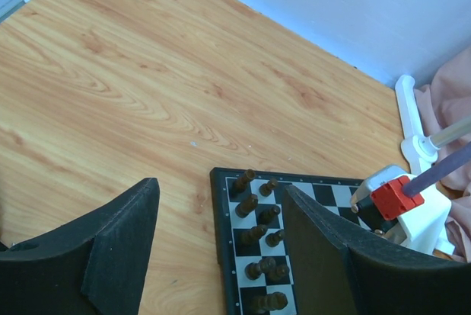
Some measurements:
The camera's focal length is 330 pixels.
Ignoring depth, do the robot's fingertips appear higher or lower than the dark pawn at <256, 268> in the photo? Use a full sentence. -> The robot's fingertips are higher in the photo.
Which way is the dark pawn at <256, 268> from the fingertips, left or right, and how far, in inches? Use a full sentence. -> Measured sideways from the fingers, the position of the dark pawn at <256, 268> is 1.4 in right.
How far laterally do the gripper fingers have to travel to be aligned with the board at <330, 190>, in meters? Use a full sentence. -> I need to move sideways to line up with the board at <330, 190>, and the move is 0.149 m right.
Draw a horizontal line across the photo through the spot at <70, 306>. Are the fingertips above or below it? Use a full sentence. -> In the photo, the fingertips are above the spot at <70, 306>.
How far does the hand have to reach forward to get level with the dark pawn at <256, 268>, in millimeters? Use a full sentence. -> The axial distance from the jaws to the dark pawn at <256, 268> is 43 mm.
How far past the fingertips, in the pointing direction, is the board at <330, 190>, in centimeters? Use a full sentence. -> The forward offset of the board at <330, 190> from the gripper's fingertips along the gripper's pointing direction is 17.0 cm.
